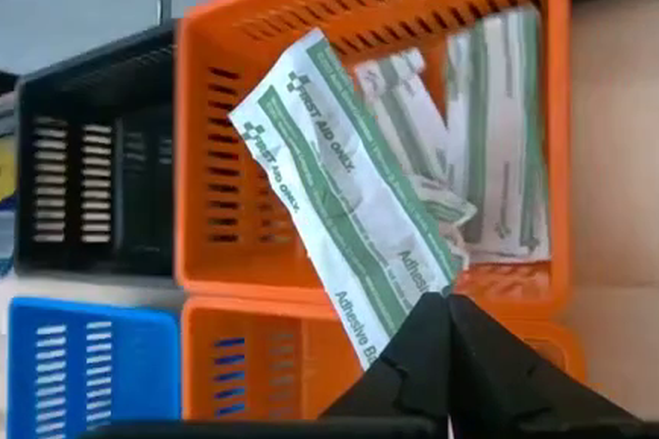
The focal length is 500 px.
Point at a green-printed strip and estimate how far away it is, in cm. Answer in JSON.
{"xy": [322, 58], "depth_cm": 13.3}
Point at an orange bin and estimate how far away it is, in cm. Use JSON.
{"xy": [272, 366], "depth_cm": 21.9}
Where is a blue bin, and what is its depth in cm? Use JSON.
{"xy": [93, 354], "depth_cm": 29.4}
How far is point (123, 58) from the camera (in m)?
0.237
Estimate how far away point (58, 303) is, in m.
0.250
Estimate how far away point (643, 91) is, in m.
0.164
